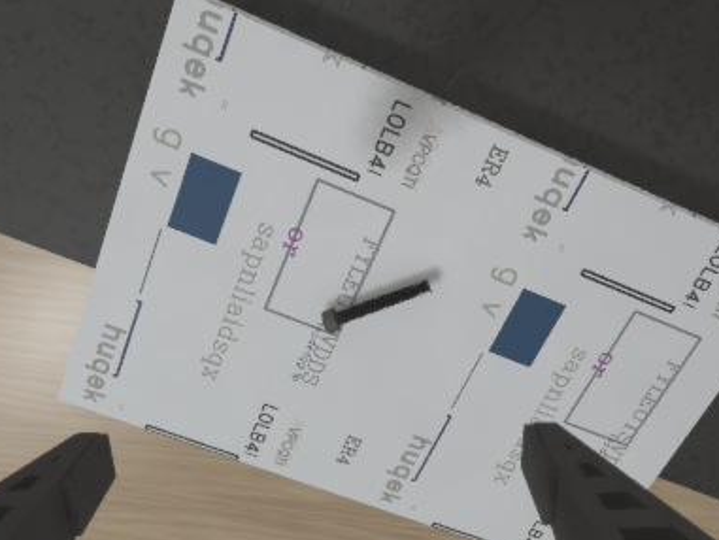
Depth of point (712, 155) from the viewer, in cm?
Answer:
Approx. 18.1 cm.
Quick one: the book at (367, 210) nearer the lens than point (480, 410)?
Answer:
Yep.
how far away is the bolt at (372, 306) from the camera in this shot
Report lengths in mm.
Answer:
Approx. 181 mm.
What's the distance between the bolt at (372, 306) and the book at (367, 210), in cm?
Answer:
Approx. 3.1 cm.
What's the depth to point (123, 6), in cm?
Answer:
Approx. 16.7 cm.
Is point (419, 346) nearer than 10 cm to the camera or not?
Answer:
Nope.
